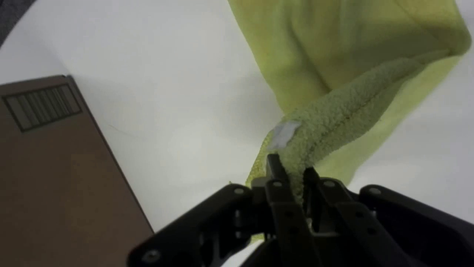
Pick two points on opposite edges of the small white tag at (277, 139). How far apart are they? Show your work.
Physical span: about 2.3 cm
Edges: (270, 150), (291, 121)
Apparent span = sqrt((291 - 270)^2 + (150 - 121)^2) = 36 px
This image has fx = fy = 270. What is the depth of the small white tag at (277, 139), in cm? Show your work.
Distance from the camera = focal length * physical span / apparent span = 270 * 2.3 / 36 = 17.2 cm
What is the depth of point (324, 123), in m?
0.165
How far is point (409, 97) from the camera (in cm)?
23.3
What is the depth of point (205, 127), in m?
0.307
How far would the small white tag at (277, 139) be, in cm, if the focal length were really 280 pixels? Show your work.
Distance from the camera = focal length * physical span / apparent span = 280 * 2.3 / 36 = 17.9 cm
